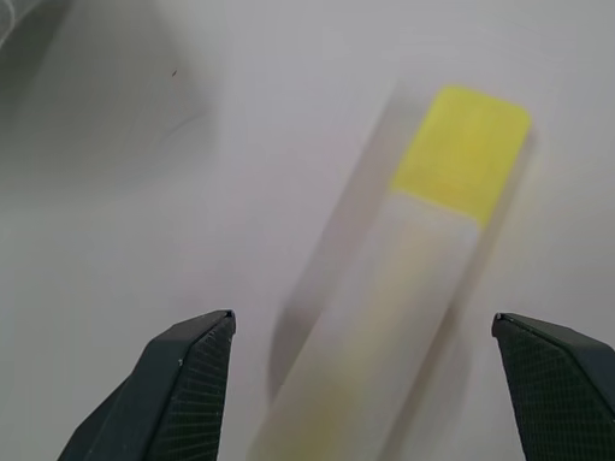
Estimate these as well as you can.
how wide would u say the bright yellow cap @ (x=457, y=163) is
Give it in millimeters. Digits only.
24
